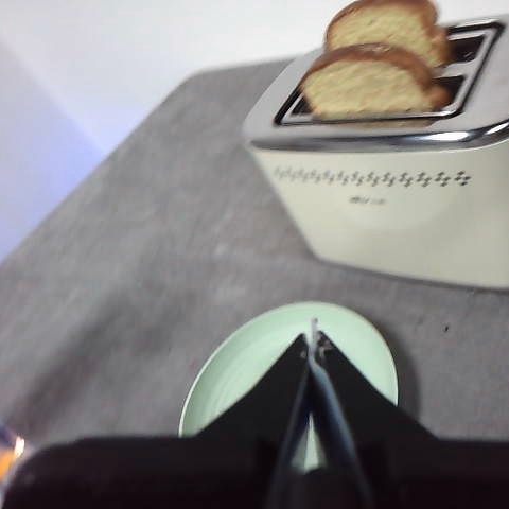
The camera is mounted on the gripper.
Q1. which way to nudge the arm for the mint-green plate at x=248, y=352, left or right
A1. left

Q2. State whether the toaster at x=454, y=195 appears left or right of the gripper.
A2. right

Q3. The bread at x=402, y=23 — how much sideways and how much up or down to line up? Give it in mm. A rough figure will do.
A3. right 67 mm, up 102 mm

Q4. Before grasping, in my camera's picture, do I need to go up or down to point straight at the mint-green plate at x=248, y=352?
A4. down

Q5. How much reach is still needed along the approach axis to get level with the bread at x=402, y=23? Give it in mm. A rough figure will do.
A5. around 278 mm

